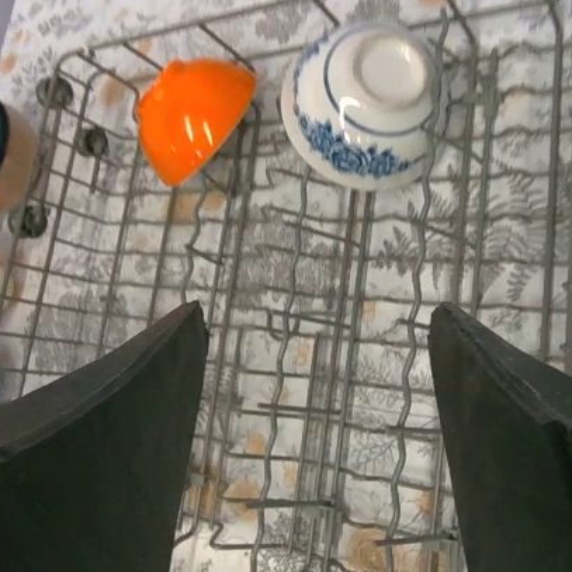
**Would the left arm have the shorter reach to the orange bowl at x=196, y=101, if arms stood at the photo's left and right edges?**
yes

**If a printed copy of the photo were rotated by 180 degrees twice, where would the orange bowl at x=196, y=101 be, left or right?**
left

